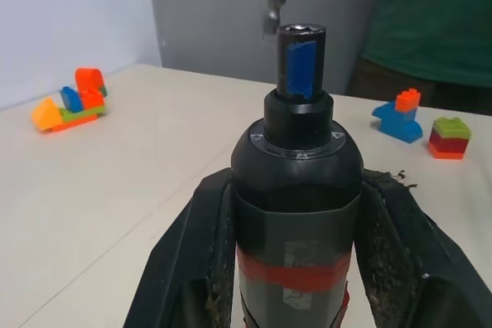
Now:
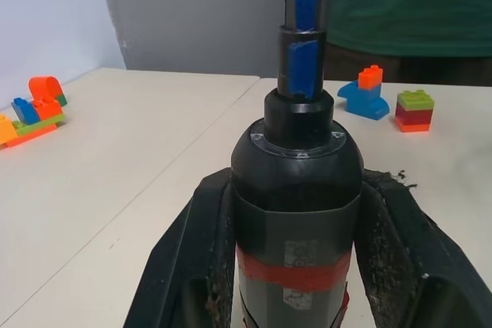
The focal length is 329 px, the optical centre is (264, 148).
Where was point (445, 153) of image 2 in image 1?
[477, 184]
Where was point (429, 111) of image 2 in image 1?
[465, 140]
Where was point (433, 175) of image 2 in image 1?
[465, 204]
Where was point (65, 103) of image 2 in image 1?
[105, 94]
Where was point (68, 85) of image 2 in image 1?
[108, 78]
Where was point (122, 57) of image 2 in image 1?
[159, 55]
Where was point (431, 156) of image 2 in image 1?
[463, 186]
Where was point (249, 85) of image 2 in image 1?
hidden
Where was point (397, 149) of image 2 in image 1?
[428, 174]
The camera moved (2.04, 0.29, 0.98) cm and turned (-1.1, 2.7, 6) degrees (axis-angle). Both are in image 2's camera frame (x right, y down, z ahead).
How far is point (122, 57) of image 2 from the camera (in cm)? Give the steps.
Match in image 1: (159, 55)
Lens distortion: small
Corrected for the turn = (159, 55) rotated by (1.1, -2.7, -6) degrees = (131, 59)
Shift in x = 131 − 122 = 9 px, too small to triangulate
Depth ≈ 78.8 cm
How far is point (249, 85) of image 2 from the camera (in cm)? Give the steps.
Match in image 1: hidden, so can't triangulate
Depth ≈ 55.4 cm
